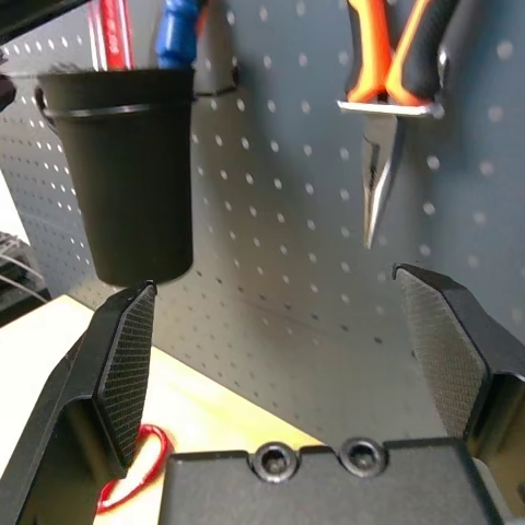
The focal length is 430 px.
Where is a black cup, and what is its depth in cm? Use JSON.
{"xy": [132, 164], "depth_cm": 23.0}
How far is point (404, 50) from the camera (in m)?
0.187
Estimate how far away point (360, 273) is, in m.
0.283
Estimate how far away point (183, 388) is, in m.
0.462
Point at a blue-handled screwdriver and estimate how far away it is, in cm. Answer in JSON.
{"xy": [179, 25], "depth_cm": 23.4}
